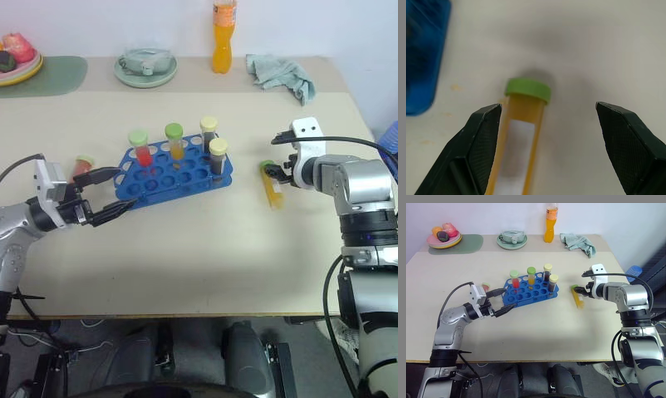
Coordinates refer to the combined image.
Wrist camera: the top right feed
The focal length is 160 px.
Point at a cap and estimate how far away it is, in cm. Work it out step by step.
Pixel: (527, 89)
Opposite edges: (507, 85), (550, 93)
Size in the image = √((550 - 507)² + (93 - 85)²) = 44 px
Actual size ≈ 3.5 cm
Depth = focal length × actual size / size in the image = 160 × 3.5 / 44 = 12.7 cm
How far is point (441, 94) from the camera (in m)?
0.150
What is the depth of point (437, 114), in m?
0.145
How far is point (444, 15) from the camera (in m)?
0.157
